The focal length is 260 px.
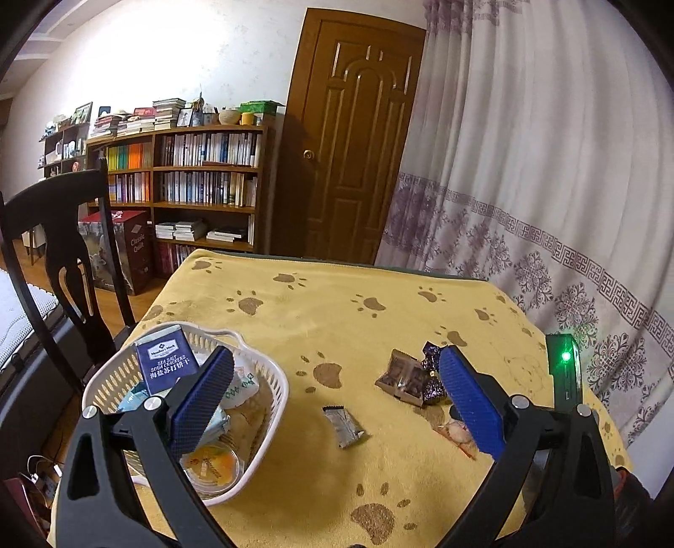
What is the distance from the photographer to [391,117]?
4.885ft

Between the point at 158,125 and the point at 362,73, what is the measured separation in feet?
4.605

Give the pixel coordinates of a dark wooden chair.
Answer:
(63, 253)

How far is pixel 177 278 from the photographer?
0.408 metres

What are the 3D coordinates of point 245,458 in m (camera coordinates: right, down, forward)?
(-0.071, 0.144, 0.160)

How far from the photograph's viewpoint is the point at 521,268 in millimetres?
692

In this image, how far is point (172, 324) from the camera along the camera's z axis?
0.235m

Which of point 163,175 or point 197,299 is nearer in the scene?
point 197,299

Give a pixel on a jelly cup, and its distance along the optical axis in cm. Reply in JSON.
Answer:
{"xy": [211, 466], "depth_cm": 13.2}

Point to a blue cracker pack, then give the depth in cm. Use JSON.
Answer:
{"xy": [167, 365], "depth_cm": 17.8}

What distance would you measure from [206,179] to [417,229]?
1366 millimetres

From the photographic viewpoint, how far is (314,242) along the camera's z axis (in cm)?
187.6

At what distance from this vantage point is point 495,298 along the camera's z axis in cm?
58.5

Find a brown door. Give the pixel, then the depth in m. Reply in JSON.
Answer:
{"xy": [358, 148], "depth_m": 1.587}

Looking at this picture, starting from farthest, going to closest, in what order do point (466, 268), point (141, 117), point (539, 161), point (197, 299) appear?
point (141, 117)
point (466, 268)
point (539, 161)
point (197, 299)

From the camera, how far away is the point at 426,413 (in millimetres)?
277

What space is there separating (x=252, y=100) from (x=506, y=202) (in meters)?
1.609

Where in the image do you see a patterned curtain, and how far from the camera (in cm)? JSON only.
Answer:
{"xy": [548, 211], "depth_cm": 57.1}

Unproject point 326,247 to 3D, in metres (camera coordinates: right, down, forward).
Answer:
(-0.058, -0.212, 1.891)

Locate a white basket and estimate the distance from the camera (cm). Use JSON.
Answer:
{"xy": [270, 371], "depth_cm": 22.8}

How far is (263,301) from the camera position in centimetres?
41.7

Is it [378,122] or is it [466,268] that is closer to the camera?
[466,268]

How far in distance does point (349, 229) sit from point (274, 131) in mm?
860
